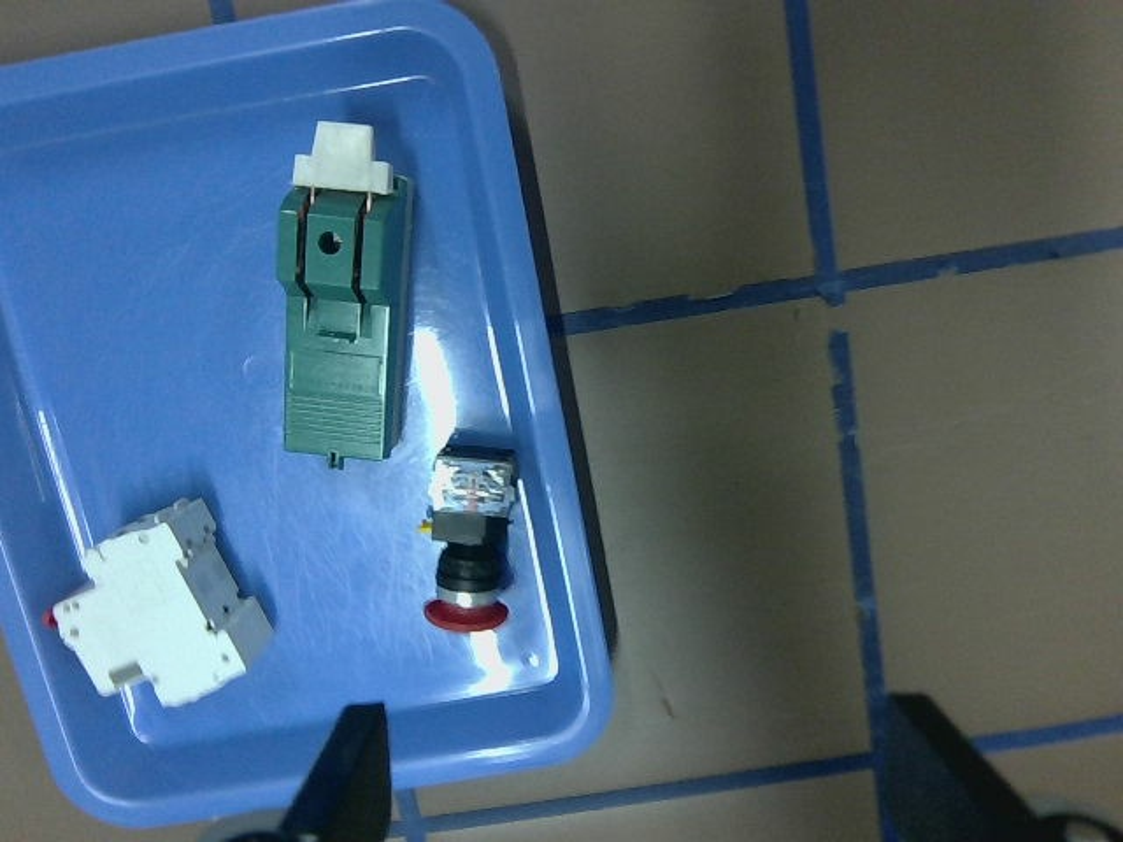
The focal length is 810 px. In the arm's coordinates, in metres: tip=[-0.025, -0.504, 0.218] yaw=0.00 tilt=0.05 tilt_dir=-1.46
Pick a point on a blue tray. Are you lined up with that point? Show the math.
Blue tray: at (146, 153)
Spot straight below the gripper: (593, 468)
Offset right in the image ≈ -0.188 m
Offset up in the image ≈ 0.144 m
Image right, in the arm's axes = (cos(yaw), sin(yaw)) = (cos(0.00), sin(0.00)) = (1.000, 0.000)
Image up, in the arm's axes = (-sin(yaw), cos(yaw)) = (0.000, 1.000)
Move = offset right · image right + offset up · image up = -0.188 · (1.000, 0.000) + 0.144 · (0.000, 1.000) = (-0.188, 0.144) m
Goal = tip + move = (-0.025, -0.504) + (-0.188, 0.144) = (-0.213, -0.360) m
Distance to move = √((-0.188)² + 0.144²) = 0.237 m
Lined up (within 0.02 m)? 0.237 ≥ 0.02, so no
